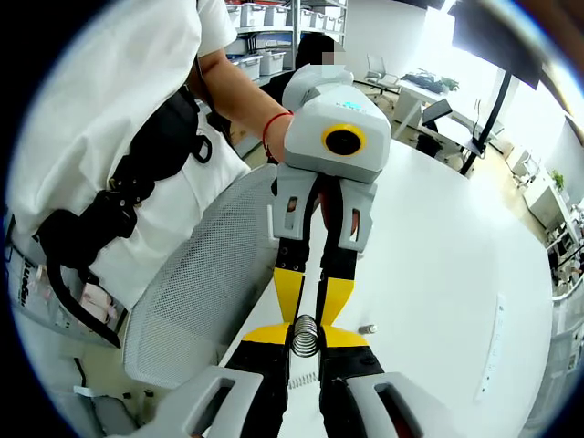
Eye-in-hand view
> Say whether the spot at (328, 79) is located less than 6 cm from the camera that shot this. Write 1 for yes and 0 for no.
0
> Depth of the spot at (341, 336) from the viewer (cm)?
9.1 cm.
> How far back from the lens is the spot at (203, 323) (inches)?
I'd say 11.1 in.
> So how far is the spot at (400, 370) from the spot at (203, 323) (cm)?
Looks like 36.5 cm.
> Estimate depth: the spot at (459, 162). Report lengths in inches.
Roughly 65.6 in from the viewpoint.
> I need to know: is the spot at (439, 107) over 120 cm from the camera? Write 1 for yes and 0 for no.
0
